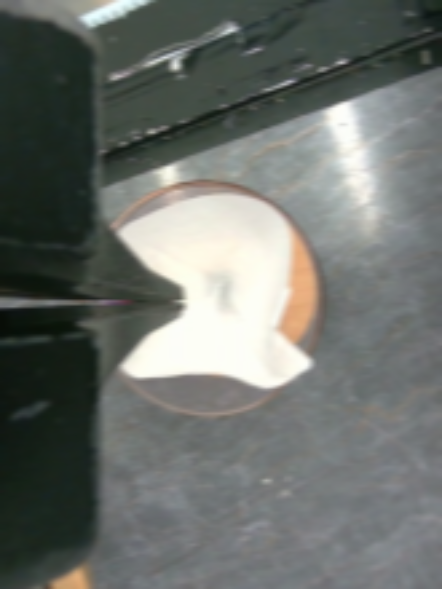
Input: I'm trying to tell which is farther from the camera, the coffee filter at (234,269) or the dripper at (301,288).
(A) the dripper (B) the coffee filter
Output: A
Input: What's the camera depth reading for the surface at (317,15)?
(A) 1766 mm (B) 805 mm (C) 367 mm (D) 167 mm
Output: C
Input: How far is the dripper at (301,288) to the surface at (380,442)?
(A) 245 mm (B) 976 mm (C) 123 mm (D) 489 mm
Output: A
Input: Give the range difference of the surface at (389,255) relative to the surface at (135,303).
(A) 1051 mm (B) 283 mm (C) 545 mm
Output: B
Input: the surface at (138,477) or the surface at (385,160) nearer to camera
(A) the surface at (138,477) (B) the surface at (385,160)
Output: B
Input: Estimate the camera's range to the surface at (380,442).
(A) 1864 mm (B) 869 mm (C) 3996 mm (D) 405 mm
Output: D
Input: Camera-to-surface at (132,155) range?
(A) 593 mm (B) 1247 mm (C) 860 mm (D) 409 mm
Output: D
